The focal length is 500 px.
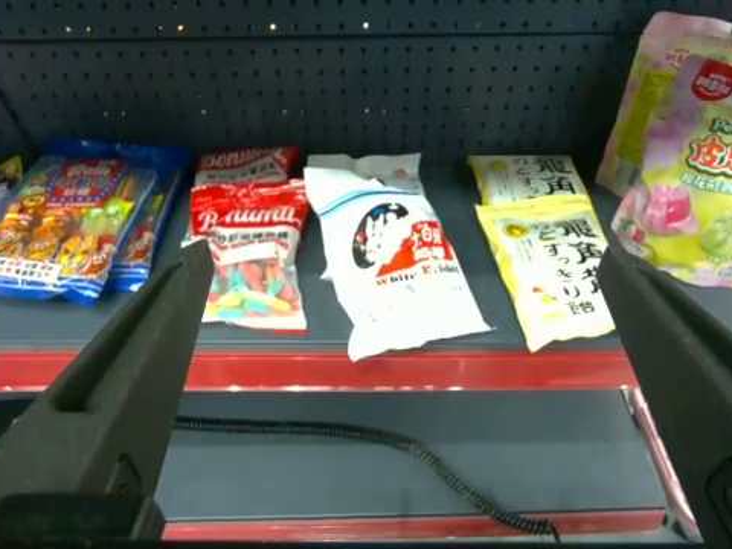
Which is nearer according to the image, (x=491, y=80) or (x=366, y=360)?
(x=366, y=360)

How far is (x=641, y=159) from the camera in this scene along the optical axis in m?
0.497

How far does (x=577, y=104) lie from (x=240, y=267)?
1.380 ft

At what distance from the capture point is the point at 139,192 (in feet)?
1.796

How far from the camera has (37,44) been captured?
0.525 metres

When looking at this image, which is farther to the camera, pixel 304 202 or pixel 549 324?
pixel 304 202

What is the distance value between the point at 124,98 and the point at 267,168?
0.179 meters

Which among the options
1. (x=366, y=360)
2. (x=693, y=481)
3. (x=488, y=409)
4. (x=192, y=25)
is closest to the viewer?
(x=693, y=481)

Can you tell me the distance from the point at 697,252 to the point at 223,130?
531 mm

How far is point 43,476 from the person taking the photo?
6.5cm

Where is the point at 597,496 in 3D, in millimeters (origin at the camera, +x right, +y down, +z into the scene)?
(335, 321, 707)

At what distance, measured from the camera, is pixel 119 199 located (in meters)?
0.536

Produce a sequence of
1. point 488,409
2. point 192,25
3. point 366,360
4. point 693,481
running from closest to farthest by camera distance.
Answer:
point 693,481 → point 366,360 → point 192,25 → point 488,409

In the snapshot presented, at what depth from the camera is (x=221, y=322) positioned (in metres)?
0.458

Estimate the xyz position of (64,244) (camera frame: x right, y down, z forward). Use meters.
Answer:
(-0.292, -0.029, 0.485)

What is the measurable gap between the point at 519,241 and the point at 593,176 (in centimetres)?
18.6

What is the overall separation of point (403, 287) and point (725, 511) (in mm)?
369

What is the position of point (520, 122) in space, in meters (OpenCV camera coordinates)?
(0.184, -0.180, 0.591)

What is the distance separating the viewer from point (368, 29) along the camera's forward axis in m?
0.515

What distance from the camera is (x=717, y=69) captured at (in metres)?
0.441

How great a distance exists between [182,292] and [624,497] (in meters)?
0.793

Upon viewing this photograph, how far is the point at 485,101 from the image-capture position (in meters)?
0.572

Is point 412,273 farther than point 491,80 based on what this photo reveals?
No
